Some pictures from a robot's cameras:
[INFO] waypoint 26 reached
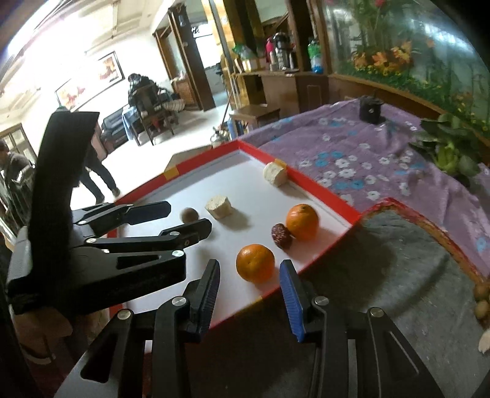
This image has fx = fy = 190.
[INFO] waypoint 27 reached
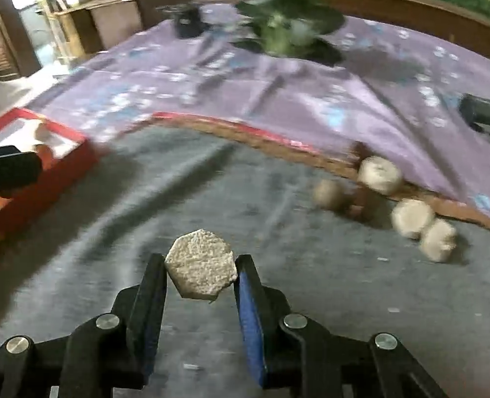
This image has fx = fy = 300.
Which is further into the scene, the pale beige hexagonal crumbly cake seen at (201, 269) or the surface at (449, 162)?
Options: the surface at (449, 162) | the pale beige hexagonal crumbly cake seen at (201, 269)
the surface at (449, 162)
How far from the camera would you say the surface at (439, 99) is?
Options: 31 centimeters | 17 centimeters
31 centimeters
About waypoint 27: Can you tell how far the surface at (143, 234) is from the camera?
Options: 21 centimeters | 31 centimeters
21 centimeters
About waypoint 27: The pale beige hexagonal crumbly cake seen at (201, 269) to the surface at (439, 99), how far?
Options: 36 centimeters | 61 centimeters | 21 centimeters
36 centimeters
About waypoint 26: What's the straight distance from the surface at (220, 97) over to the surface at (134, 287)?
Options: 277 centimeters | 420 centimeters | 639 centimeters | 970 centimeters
420 centimeters
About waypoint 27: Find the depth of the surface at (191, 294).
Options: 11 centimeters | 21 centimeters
11 centimeters
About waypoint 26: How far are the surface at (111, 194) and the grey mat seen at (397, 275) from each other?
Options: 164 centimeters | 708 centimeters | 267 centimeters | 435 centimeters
267 centimeters
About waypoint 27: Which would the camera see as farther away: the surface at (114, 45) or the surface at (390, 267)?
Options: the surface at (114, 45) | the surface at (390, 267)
the surface at (114, 45)
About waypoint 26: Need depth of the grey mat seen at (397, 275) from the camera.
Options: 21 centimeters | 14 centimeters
14 centimeters
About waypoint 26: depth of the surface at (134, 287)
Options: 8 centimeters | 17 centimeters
8 centimeters
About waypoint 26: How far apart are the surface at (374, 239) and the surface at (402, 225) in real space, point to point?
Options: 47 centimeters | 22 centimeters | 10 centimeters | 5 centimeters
5 centimeters
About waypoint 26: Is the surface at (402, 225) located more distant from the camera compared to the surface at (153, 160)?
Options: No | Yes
No
